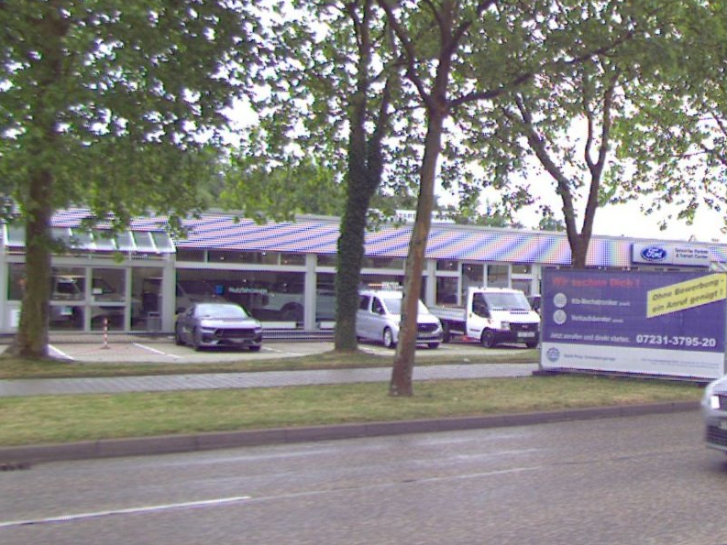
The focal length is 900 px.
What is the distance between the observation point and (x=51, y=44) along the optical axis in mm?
14867

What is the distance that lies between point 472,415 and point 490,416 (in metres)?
0.29

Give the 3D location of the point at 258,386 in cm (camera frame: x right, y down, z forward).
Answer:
(-147, 160, 1357)

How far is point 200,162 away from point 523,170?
7593mm

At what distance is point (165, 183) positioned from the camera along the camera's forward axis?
1950 centimetres

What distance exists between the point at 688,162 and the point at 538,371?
13761mm

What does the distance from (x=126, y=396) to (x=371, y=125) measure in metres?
12.1

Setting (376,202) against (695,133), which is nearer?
(376,202)

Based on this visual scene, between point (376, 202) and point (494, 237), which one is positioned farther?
point (494, 237)

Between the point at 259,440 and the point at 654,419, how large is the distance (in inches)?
192

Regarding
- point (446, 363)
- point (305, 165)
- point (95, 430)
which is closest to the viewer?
point (95, 430)

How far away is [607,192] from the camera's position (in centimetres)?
2708

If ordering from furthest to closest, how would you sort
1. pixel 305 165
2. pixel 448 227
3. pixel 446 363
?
pixel 448 227, pixel 305 165, pixel 446 363

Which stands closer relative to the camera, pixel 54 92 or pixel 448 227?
pixel 54 92

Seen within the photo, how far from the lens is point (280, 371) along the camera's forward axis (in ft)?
52.5

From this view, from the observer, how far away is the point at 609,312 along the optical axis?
1553 cm

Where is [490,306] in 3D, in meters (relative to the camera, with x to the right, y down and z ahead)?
(4.32, 1.09, 30.18)

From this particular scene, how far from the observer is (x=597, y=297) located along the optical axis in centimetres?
1565

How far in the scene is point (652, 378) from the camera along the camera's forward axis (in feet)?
48.8

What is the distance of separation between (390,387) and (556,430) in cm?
367

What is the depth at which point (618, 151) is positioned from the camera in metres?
25.0

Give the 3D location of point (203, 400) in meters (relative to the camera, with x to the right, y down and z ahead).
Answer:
(-2.02, 1.60, 12.20)

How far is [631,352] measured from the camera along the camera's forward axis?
15241 mm
